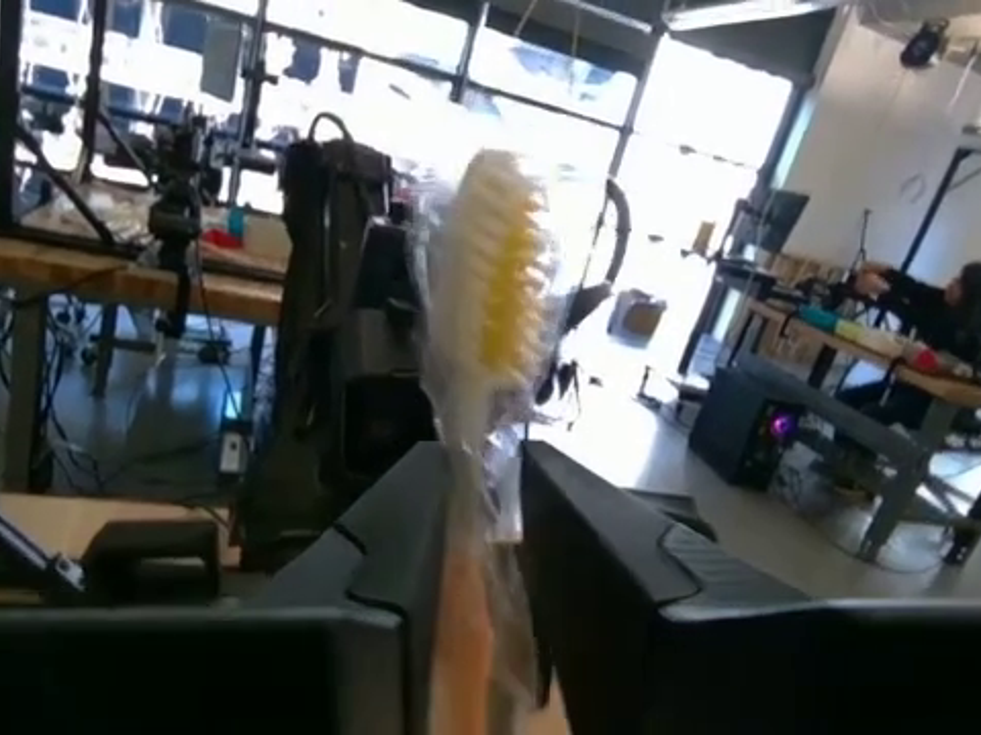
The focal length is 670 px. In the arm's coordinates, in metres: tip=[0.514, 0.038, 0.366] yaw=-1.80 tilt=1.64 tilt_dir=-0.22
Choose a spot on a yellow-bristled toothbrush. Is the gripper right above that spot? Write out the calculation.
Yellow-bristled toothbrush: at (487, 327)
Spot straight below the gripper: (497, 476)
Offset right in the image ≈ -0.008 m
Offset up in the image ≈ -0.003 m
Image right, in the arm's axes = (cos(yaw), sin(yaw)) = (cos(-1.80), sin(-1.80)) = (-0.227, -0.974)
Image up, in the arm's axes = (-sin(yaw), cos(yaw)) = (0.974, -0.227)
Move = offset right · image right + offset up · image up = -0.008 · (-0.227, -0.974) + (-0.003) · (0.974, -0.227) = (-0.001, 0.008) m
New position = tip + move = (0.514, 0.038) + (-0.001, 0.008) = (0.513, 0.046) m
Length of the move = √((-0.001)² + 0.008²) = 0.008 m
Lined up (within 0.02 m)? 0.008 < 0.02, so yes
